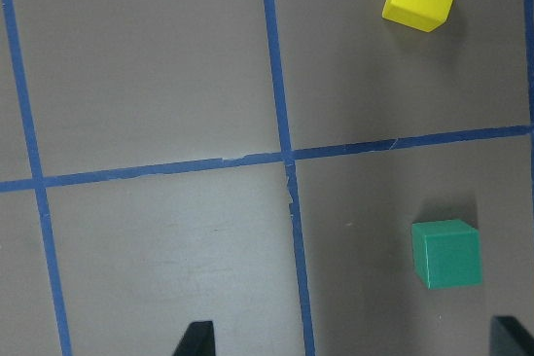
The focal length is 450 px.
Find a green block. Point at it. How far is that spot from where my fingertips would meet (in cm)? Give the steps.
Where the fingertips would meet: pixel (348, 328), depth ≈ 16.0 cm
Green block: pixel (445, 245), depth ≈ 39.5 cm
Ahead = object depth - fingertip depth = 39.5 - 16.0 = 23.5 cm
Right of the fingertips ≈ 10.3 cm
Down from the fingertips ≈ 1.1 cm
Straight-line distance = √(ahead² + right² + down²) = √(23.5² + 10.3² + 1.1²) = 25.7 cm
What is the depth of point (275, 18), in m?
0.420
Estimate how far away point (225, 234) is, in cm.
43.9
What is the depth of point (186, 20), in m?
0.418
